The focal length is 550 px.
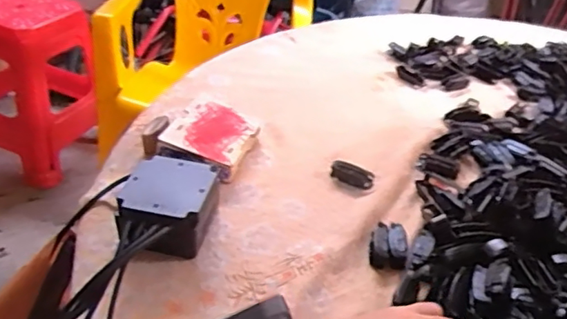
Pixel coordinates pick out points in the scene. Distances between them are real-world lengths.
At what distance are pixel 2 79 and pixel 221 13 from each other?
77.9 centimetres

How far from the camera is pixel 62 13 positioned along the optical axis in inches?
64.40

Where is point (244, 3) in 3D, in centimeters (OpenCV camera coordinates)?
(-12.5, -49.4, 175.0)

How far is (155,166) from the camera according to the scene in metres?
0.52

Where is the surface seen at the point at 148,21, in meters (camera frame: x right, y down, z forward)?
(-0.545, -0.557, 2.241)

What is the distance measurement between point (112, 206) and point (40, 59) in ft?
3.98

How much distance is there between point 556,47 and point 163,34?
160.8 cm

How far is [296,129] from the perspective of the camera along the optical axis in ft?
2.29

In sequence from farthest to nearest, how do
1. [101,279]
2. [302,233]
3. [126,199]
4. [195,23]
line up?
[195,23] > [302,233] > [126,199] > [101,279]

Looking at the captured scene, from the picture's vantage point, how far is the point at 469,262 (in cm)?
48.2

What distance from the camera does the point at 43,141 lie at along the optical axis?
5.540 feet

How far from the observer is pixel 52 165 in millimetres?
1717

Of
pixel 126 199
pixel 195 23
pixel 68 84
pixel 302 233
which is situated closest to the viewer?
pixel 126 199

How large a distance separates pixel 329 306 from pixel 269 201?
140mm

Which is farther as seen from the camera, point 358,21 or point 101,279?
point 358,21

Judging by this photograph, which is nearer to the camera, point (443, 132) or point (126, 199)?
point (126, 199)

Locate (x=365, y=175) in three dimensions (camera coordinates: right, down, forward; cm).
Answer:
(9.2, 1.7, 61.2)

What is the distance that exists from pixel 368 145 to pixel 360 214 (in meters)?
0.14

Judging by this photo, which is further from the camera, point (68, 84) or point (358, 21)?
point (68, 84)

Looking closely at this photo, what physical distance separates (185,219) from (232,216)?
82 millimetres

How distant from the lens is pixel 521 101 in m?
0.80

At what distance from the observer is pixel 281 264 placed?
19.71 inches

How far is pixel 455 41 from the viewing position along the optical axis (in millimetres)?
939
